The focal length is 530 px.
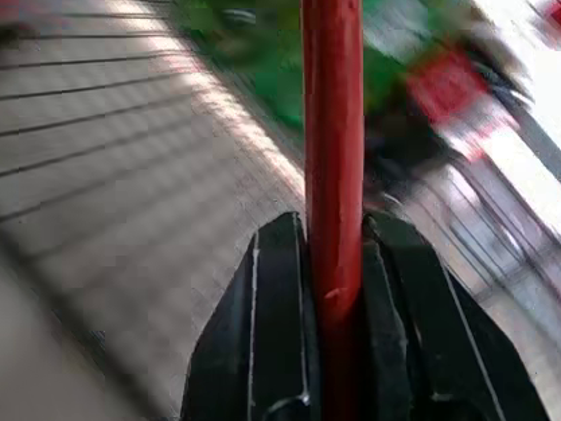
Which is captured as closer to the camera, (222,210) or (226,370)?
(226,370)

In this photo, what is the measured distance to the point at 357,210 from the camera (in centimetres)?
6.9

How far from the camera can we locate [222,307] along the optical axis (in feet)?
0.23

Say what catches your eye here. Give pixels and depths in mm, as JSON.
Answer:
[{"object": "opener", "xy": [331, 61], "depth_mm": 68}]

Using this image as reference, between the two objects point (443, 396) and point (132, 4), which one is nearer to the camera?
point (443, 396)

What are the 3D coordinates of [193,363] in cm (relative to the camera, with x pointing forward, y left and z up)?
(6.4, 1.0, -1.8)

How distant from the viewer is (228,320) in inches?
2.69

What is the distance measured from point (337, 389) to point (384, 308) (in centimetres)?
1.1

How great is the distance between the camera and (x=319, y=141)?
6.8 centimetres

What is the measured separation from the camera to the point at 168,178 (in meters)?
0.22

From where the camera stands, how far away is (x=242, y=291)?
0.234 ft

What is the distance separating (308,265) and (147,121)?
0.17 m

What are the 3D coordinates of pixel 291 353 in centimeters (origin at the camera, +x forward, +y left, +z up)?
(6.2, -0.1, -1.6)

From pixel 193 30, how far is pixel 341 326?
0.27 metres

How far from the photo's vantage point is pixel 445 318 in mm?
67

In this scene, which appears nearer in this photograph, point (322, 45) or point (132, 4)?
point (322, 45)

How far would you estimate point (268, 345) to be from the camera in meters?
0.06
